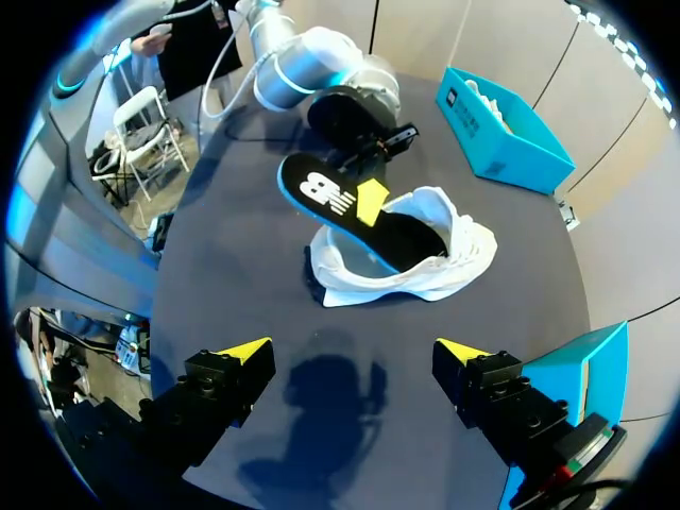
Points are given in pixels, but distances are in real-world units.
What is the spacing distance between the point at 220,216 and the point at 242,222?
53mm

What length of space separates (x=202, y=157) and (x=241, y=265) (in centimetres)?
32.2

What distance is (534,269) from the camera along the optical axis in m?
0.356

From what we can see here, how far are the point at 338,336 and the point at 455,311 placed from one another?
7.09 inches

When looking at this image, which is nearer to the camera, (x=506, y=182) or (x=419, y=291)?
(x=419, y=291)

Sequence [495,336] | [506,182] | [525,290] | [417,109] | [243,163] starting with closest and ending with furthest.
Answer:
[495,336] → [525,290] → [243,163] → [506,182] → [417,109]

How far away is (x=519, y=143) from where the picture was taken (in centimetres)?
31.7

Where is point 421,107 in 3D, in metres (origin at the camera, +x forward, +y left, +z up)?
(0.527, -0.196, 0.453)

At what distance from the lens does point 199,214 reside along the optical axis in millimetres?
342

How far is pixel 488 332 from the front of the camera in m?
0.305

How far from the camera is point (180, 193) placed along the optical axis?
1241mm

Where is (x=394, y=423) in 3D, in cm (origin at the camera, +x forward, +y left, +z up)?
(24.8, -5.5, -22.6)

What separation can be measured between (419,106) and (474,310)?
1.890 feet

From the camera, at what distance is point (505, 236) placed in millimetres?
377

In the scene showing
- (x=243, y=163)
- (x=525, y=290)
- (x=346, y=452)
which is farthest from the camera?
(x=243, y=163)

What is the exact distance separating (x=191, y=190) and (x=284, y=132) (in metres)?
0.244

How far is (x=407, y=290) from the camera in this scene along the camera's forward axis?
277 millimetres

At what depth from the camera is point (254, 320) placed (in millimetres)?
287

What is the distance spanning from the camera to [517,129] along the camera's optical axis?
51.4cm

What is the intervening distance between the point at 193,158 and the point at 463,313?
206.9 centimetres

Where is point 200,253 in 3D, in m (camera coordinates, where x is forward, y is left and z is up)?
(0.315, 0.263, 0.013)

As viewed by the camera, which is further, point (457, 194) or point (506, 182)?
point (506, 182)

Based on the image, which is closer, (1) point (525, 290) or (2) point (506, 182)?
(1) point (525, 290)
